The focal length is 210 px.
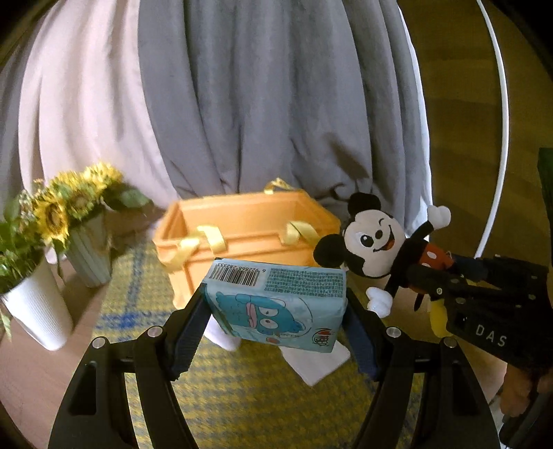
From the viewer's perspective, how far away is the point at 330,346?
0.316ft

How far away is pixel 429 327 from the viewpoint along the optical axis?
0.286 m

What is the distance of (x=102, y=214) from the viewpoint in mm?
344

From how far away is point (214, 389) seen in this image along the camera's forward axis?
0.700ft

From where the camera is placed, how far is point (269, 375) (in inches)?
9.39

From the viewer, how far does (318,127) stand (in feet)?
1.435

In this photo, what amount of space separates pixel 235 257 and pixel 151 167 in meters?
0.378

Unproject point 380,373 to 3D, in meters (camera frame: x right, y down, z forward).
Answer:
(0.036, 0.046, 0.053)

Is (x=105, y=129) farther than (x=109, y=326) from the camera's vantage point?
Yes

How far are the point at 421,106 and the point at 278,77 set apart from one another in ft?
1.201

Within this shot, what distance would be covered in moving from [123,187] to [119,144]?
4.29 inches

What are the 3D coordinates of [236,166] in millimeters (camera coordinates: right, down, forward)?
(-90, -166, 494)

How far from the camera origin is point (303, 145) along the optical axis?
19.97 inches

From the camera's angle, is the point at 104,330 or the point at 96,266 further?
the point at 96,266

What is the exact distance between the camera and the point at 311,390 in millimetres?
216

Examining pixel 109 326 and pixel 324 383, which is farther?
pixel 109 326

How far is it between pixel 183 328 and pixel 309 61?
541 millimetres

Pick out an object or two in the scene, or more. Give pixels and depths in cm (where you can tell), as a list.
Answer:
- ribbed vase (88,256)
- white plant pot (38,307)
- orange basket (242,221): 46.7 cm
- yellow-and-blue checked mat (221,397): 20.4 cm
